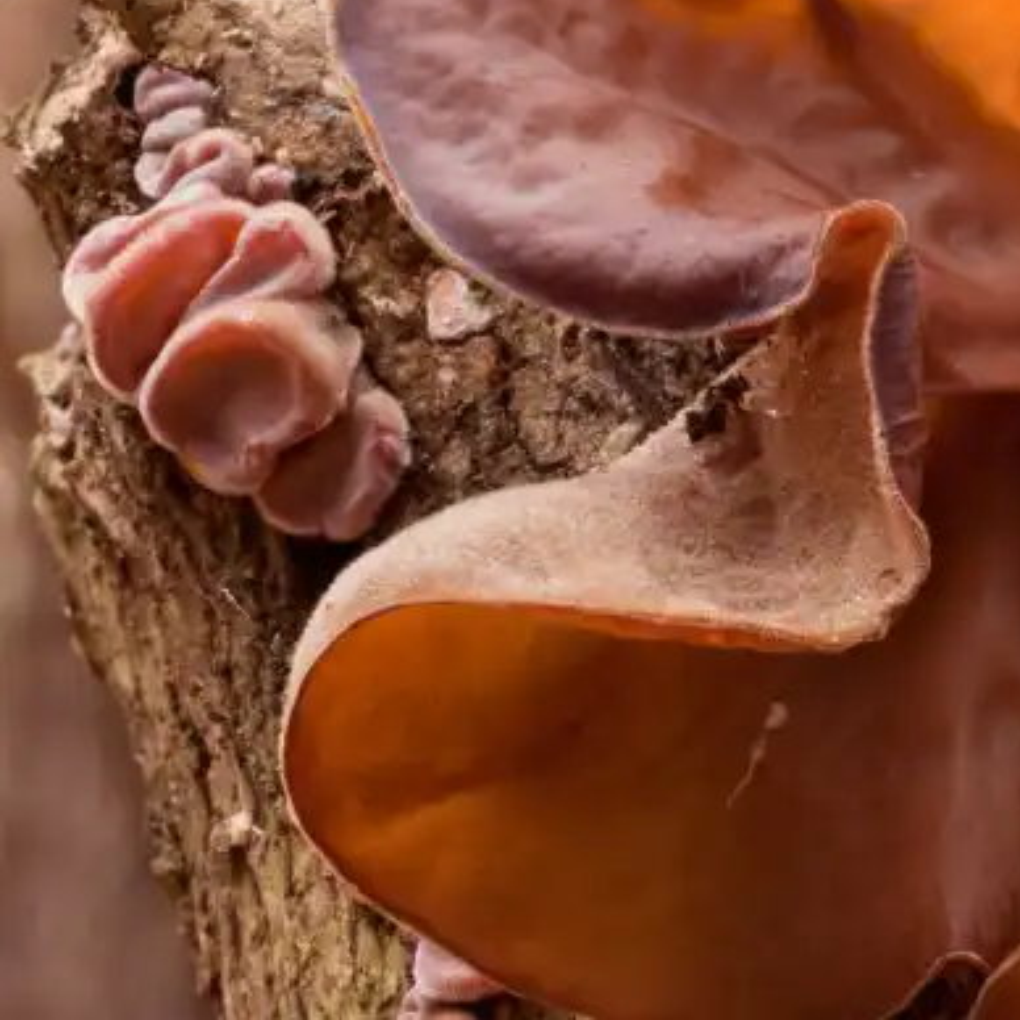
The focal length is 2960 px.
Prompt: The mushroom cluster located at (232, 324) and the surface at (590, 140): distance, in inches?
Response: 1.1 in.

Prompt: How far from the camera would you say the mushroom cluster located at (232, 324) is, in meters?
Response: 0.165 m.

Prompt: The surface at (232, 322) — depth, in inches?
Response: 6.5 in.

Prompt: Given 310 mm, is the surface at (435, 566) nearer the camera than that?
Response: Yes.

